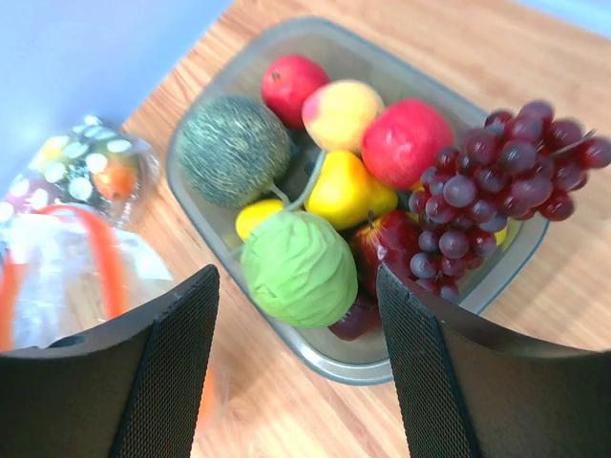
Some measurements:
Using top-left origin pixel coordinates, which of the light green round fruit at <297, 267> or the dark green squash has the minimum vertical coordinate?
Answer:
the dark green squash
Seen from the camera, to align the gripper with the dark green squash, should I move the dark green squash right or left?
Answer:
right
